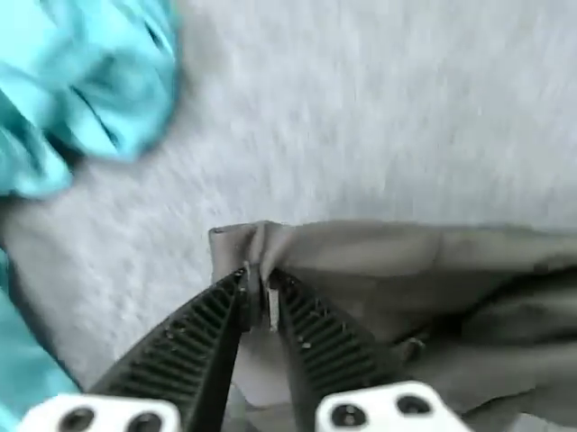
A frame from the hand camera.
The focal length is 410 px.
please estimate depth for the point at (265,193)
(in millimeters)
248mm.

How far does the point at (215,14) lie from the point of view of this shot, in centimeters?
26.4cm.

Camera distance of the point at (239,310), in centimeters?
11.7cm.

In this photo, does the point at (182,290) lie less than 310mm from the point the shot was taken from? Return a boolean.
True

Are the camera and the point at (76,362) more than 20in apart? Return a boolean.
False

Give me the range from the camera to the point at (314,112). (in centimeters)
26.5cm.

